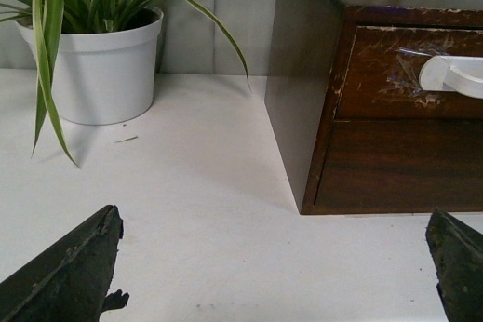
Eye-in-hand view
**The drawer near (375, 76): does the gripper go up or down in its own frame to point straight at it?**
Down.

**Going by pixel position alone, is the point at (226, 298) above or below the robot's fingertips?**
Below.

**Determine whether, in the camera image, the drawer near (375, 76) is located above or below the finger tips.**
Above.

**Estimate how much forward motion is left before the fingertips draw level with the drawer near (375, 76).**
205 mm.

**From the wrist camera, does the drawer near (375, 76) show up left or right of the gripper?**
Right.

